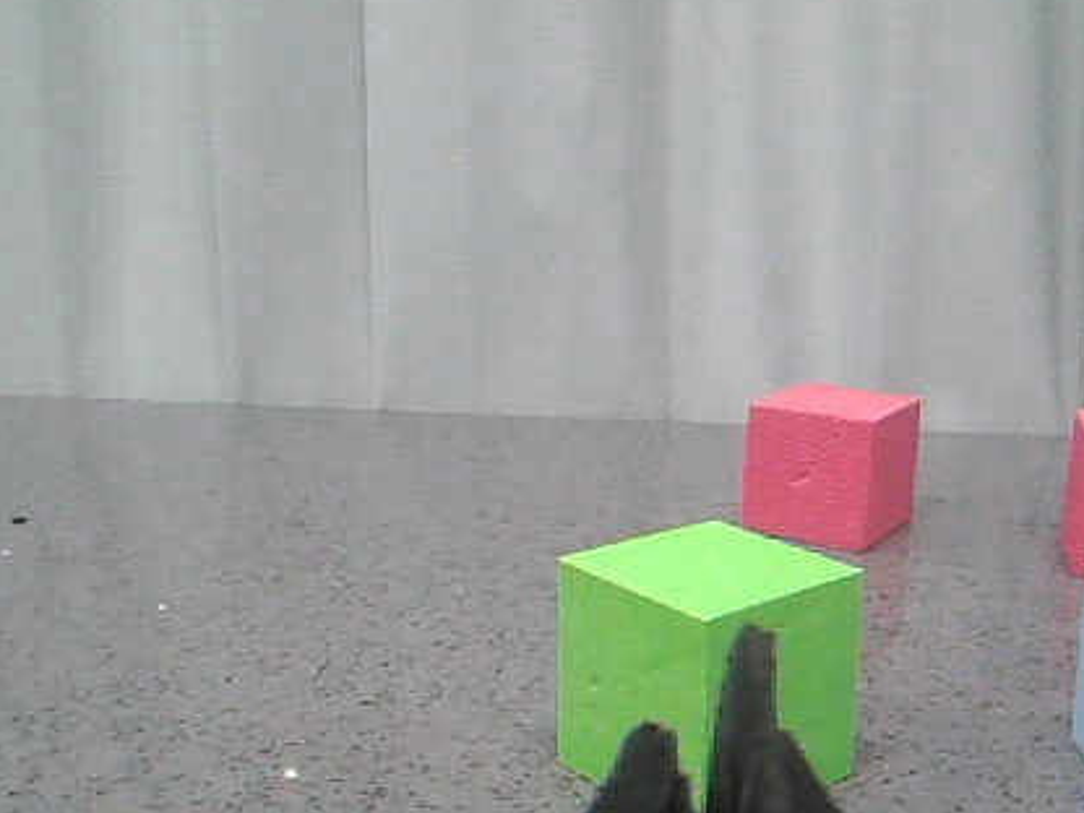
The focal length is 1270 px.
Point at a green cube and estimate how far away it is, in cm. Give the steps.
Pixel: (655, 605)
Edges: (561, 660), (858, 660)
Size in pixels = 858 - 561 = 297 px
Real size: about 8.1 cm
Distance = focal length * real size / size in pixels = 1270 * 8.1 / 297 = 34.6 cm
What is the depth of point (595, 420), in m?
0.792
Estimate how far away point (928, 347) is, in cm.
78.7
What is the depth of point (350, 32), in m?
0.733
